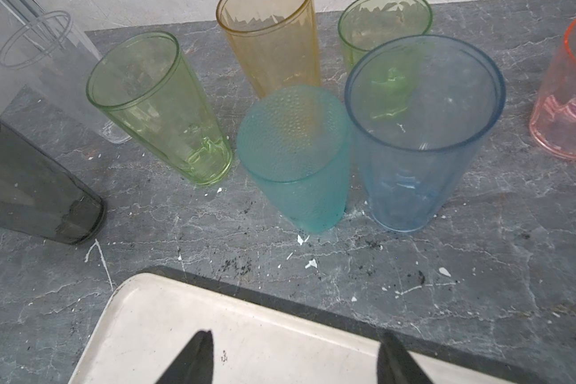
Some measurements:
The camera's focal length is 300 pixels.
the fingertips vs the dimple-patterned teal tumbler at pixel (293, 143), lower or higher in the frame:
lower
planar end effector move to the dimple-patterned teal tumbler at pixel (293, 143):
0.2 centimeters right, 1.4 centimeters up
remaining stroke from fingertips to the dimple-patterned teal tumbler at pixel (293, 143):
12.8 centimeters
